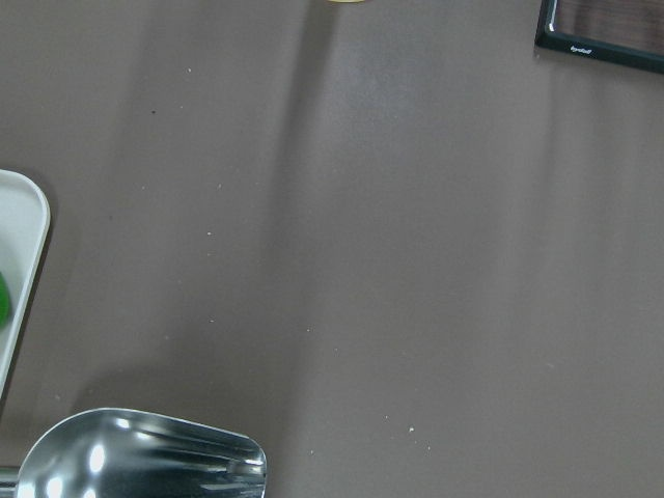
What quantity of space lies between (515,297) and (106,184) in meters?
0.316

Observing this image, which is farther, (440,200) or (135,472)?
(440,200)

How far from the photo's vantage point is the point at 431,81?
37.4 centimetres

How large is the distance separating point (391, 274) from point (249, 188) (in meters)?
0.124

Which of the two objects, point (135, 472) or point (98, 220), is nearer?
point (135, 472)

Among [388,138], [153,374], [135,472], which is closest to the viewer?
[135,472]

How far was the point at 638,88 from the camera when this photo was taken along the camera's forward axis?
1.232 ft

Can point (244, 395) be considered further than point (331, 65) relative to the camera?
No

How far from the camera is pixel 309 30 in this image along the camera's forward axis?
380 millimetres

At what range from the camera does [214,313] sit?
34.8 cm

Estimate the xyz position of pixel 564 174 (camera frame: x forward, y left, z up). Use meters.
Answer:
(0.365, -0.176, 0.055)

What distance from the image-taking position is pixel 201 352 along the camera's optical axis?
1.130ft

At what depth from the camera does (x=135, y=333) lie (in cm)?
34.6

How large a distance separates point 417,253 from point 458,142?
9.2cm

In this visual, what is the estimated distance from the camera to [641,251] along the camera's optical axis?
0.357m

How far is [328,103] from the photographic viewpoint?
37.1cm

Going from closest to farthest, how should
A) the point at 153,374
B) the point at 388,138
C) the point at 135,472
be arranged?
the point at 135,472
the point at 153,374
the point at 388,138

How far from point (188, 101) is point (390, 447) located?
29.8 cm

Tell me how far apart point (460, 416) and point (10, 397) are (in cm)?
31.9

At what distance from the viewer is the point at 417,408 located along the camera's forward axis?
0.340 meters

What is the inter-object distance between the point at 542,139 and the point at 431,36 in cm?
11.9

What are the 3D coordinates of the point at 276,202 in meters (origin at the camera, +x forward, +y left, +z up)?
(0.360, 0.043, 0.034)

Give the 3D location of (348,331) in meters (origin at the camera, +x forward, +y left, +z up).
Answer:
(0.347, -0.011, -0.061)
